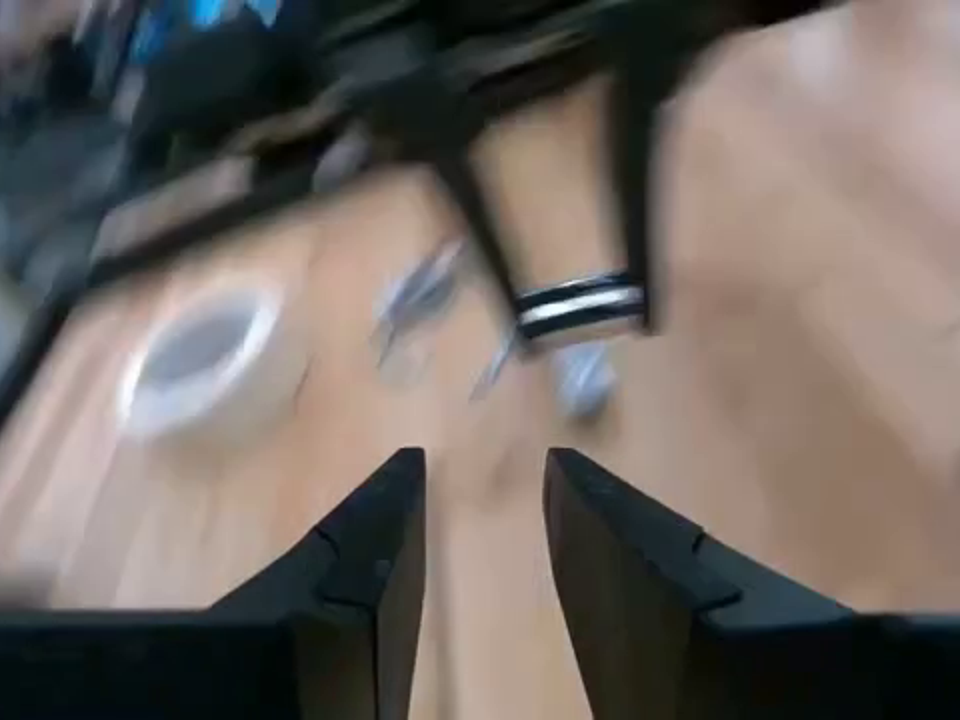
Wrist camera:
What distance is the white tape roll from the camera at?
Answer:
343 mm
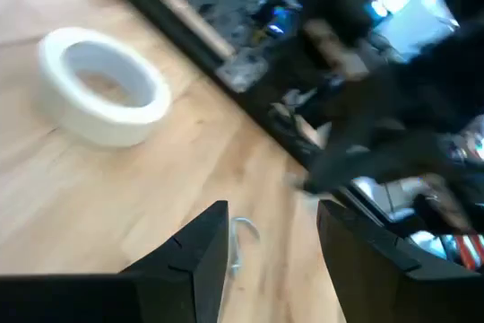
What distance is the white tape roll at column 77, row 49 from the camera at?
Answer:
264 mm
